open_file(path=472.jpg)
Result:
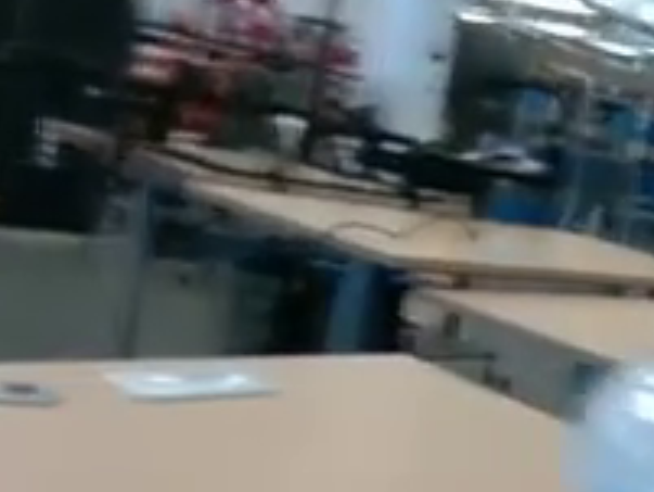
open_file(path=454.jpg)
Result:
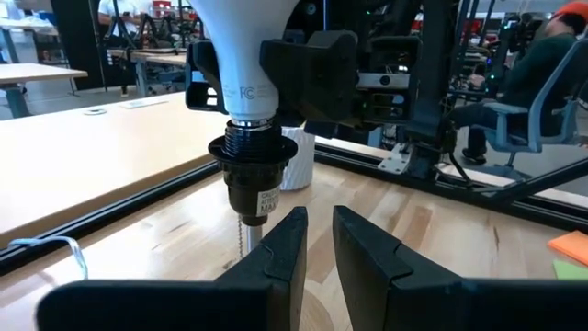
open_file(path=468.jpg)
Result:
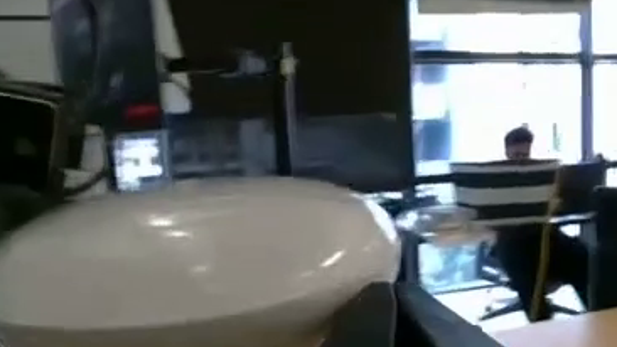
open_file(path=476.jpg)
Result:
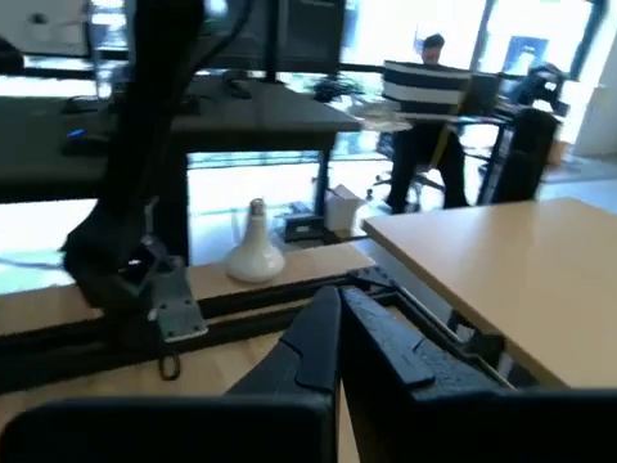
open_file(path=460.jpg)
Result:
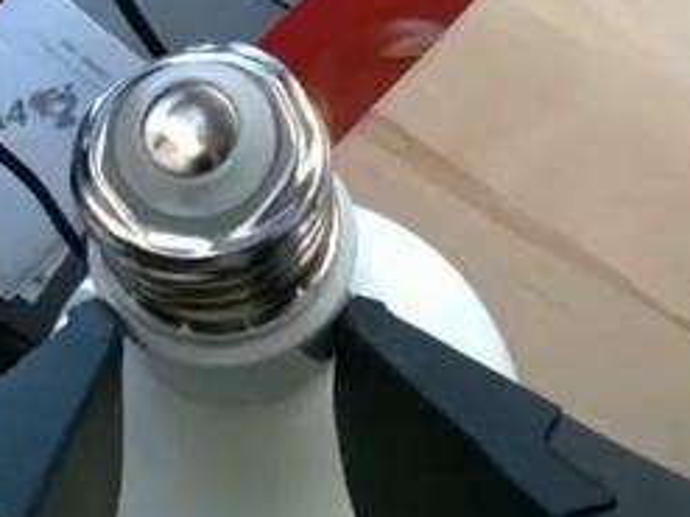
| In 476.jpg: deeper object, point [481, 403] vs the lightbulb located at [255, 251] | The lightbulb located at [255, 251] |
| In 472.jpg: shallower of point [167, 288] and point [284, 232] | Point [284, 232] |
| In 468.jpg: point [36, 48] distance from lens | 255 cm |
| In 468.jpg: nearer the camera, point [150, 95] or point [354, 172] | Point [150, 95] |
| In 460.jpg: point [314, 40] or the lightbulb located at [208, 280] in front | The lightbulb located at [208, 280] |
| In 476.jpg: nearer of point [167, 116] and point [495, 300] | Point [167, 116] |
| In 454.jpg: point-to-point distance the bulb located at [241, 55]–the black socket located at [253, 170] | 6 cm |
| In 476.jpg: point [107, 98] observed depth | 99 cm |
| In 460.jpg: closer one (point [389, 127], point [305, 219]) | Point [305, 219] |
